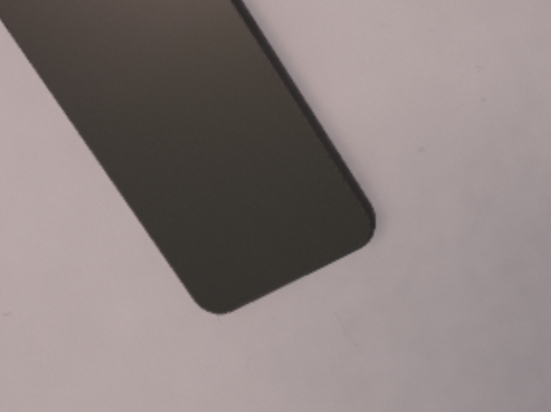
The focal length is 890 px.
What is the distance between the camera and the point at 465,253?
0.976 ft

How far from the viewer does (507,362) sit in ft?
1.016

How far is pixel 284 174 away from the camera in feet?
0.943

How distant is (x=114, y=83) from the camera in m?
0.284

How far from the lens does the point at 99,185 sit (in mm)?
307

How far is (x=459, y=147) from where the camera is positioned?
0.935 feet

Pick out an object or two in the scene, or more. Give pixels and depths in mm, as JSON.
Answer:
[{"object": "phone", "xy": [174, 87], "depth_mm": 282}]

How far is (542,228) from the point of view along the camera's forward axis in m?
0.291

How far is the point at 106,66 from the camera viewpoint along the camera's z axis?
0.282 m
